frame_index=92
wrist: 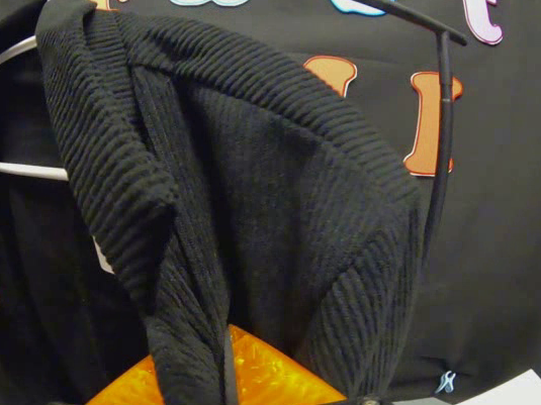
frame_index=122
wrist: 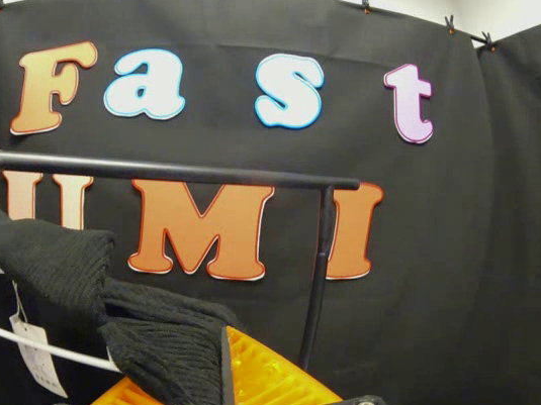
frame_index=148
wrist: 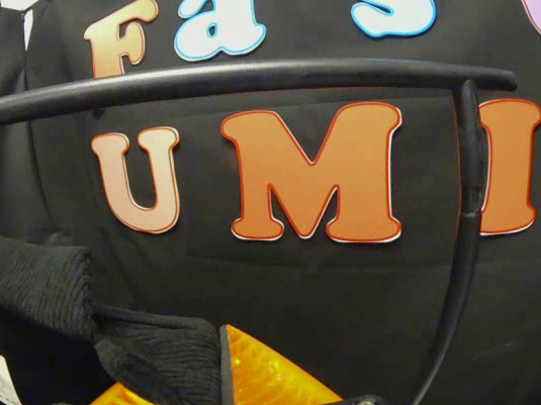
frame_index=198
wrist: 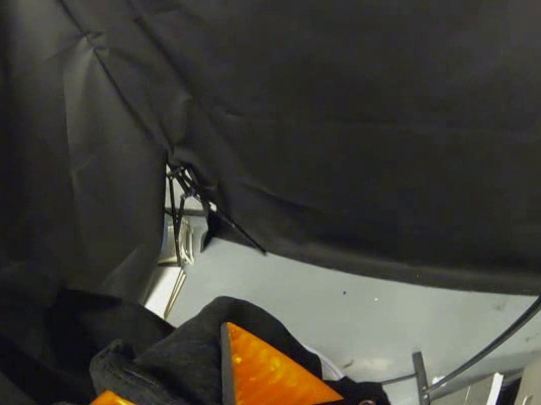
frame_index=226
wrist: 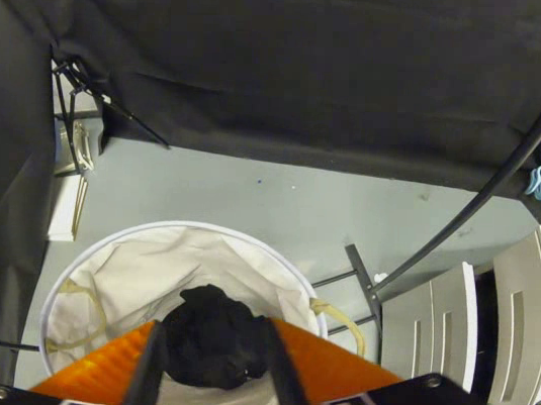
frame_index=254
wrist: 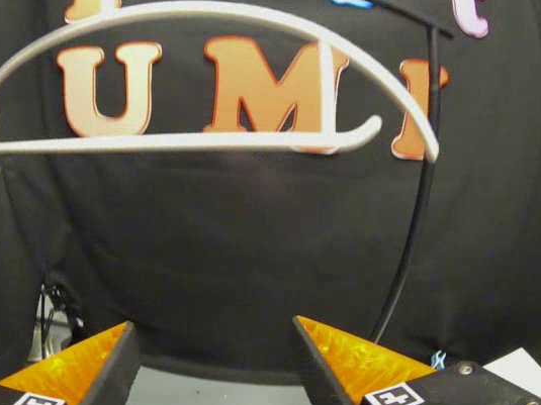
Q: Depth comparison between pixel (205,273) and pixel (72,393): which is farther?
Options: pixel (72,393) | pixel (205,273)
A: pixel (205,273)
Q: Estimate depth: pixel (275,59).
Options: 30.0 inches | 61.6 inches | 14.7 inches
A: 30.0 inches
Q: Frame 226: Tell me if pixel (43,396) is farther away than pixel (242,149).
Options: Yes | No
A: No
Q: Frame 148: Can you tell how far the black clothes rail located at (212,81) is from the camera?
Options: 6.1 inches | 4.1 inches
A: 6.1 inches
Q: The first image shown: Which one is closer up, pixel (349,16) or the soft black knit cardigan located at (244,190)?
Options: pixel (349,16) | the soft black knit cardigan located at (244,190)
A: the soft black knit cardigan located at (244,190)
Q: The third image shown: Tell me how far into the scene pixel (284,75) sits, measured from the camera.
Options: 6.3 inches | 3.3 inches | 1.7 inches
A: 6.3 inches
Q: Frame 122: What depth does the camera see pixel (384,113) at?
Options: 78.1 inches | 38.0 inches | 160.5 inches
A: 38.0 inches
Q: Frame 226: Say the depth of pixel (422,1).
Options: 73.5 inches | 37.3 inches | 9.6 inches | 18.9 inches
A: 18.9 inches
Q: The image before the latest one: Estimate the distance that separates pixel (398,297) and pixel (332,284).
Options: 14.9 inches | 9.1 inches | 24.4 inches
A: 9.1 inches
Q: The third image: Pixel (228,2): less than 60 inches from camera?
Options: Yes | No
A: Yes
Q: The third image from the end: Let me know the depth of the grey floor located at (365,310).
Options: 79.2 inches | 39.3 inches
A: 39.3 inches
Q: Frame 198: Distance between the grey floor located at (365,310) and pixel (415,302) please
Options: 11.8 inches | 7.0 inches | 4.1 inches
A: 7.0 inches
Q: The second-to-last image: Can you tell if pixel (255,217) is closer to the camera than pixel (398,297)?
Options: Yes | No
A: No
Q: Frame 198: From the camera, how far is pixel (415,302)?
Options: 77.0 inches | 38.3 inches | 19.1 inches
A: 38.3 inches
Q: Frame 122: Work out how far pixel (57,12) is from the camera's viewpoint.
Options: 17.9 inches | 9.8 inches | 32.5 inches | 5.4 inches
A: 32.5 inches
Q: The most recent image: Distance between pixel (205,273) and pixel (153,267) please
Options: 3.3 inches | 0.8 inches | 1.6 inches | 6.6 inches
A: 6.6 inches
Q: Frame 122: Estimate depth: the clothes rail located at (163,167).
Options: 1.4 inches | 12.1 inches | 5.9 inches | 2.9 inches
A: 12.1 inches
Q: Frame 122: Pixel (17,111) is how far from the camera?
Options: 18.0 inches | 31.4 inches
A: 31.4 inches
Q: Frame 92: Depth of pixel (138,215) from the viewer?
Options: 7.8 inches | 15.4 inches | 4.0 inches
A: 4.0 inches
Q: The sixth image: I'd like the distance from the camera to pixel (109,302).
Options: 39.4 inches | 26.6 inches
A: 39.4 inches
